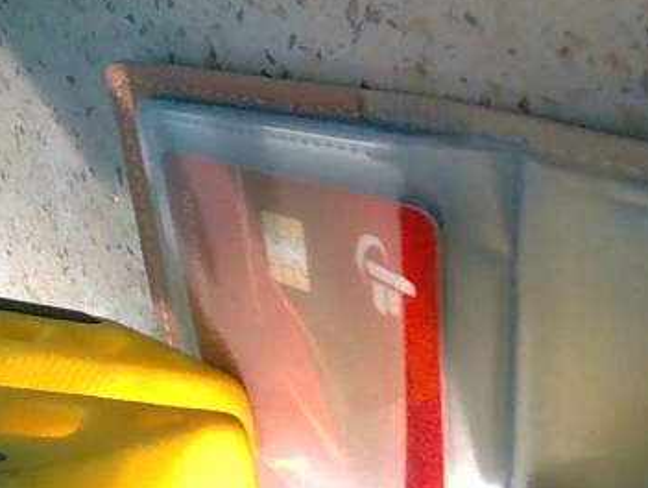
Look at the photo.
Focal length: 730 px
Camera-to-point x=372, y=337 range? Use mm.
Around 99mm
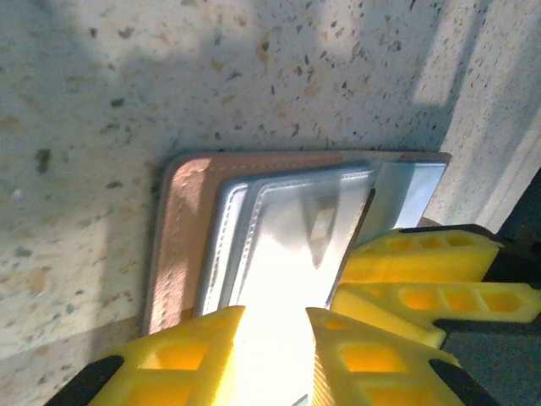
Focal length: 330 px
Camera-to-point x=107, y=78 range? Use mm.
Around 53mm
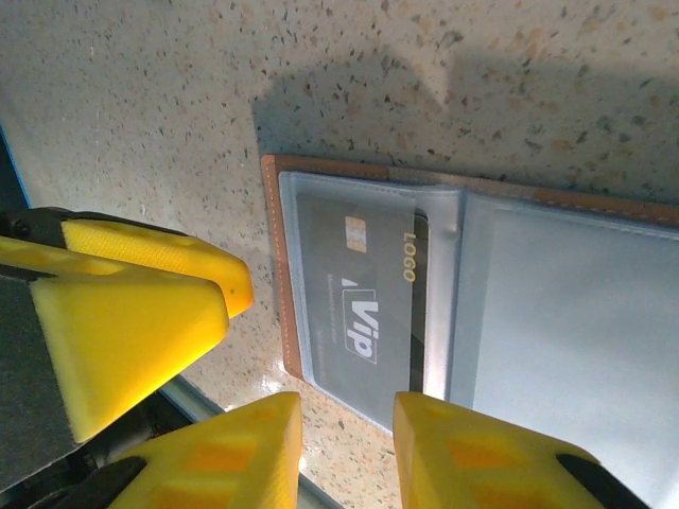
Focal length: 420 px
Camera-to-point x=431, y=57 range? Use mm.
Around 108mm
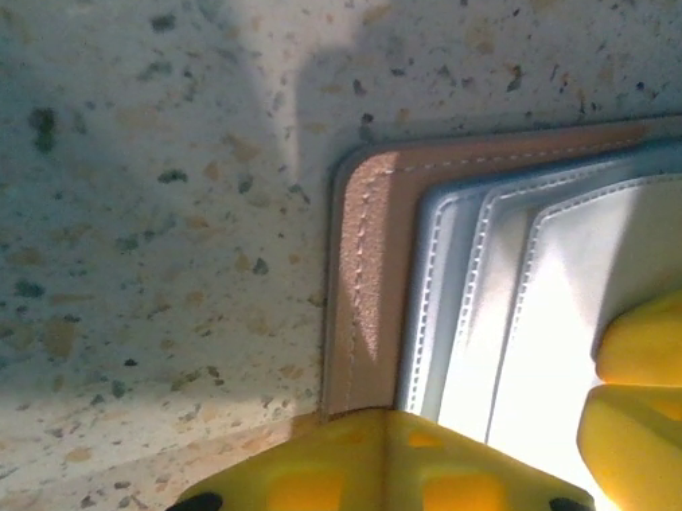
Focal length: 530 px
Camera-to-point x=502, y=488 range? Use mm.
Around 65mm
